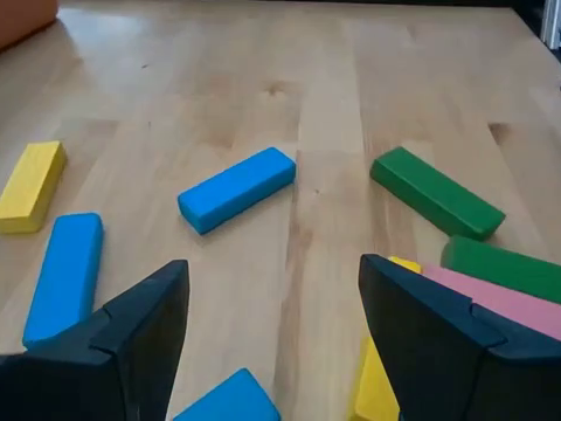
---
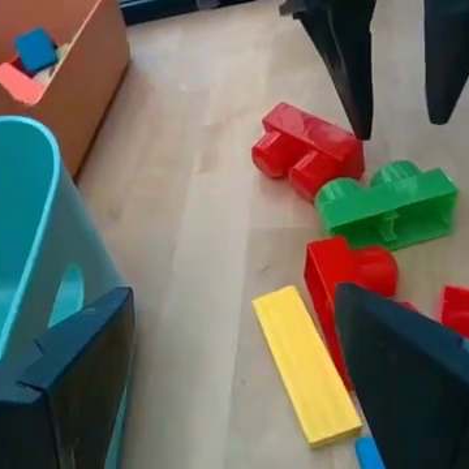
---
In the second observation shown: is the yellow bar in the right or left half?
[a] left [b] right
b

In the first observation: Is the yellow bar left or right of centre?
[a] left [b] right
a

